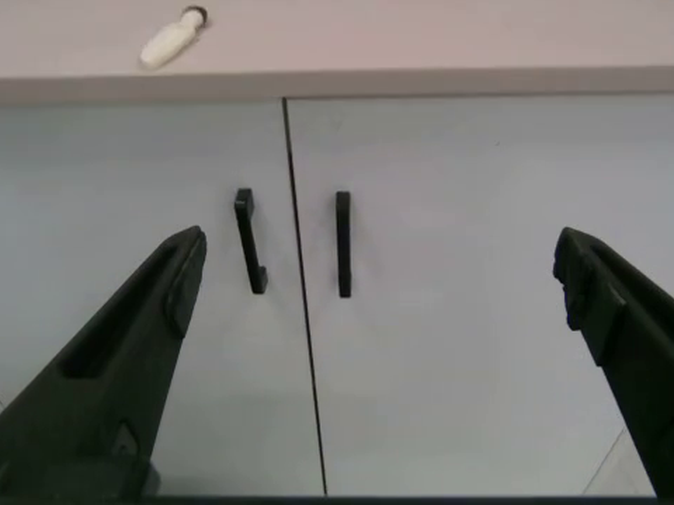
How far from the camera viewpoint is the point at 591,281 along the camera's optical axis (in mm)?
105

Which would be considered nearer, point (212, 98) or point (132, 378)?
point (132, 378)

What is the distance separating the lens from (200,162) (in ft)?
1.171

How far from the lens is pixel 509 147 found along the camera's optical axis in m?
0.340

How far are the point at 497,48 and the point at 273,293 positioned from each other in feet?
0.934

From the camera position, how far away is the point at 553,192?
36.2 centimetres

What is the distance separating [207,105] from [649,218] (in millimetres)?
363

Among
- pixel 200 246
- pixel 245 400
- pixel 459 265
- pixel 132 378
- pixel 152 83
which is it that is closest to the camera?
pixel 132 378

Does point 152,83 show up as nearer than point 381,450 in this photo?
Yes

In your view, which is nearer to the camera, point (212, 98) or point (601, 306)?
point (601, 306)

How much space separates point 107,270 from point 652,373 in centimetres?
44.8

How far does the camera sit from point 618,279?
99 mm

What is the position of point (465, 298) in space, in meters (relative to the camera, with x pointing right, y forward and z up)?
(0.124, 0.441, -0.044)

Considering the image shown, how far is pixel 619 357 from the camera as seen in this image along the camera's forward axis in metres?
0.095

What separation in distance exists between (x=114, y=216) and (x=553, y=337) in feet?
1.434

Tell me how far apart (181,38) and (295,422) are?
45.7 cm

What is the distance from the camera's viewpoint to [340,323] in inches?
18.56

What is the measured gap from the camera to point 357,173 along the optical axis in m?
0.358

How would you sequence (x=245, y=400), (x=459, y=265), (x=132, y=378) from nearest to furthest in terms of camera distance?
(x=132, y=378)
(x=459, y=265)
(x=245, y=400)

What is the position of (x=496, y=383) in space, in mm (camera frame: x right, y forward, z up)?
(183, 525, -151)

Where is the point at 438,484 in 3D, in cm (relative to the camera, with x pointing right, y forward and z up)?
(15.3, 69.0, -35.0)

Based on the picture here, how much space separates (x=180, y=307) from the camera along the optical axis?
0.105 m

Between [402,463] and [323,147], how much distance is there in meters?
0.497
